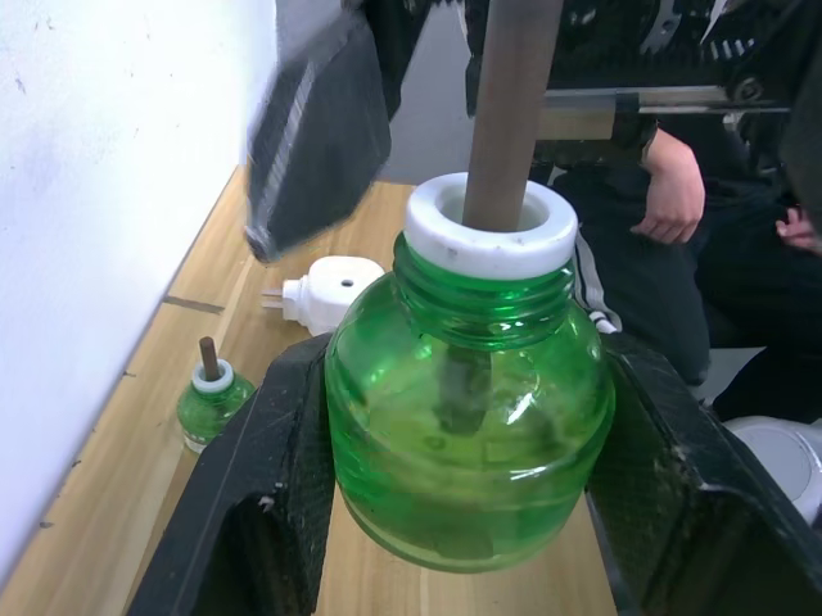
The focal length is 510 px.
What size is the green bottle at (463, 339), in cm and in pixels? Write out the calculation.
Real size ≈ 5.8 cm
Opposite edges: (445, 176), (490, 569)
Apparent size = √((490 − 445)² + (569 − 176)²) = 396 px
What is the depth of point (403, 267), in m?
0.07
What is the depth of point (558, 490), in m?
0.07
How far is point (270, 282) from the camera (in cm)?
41.1
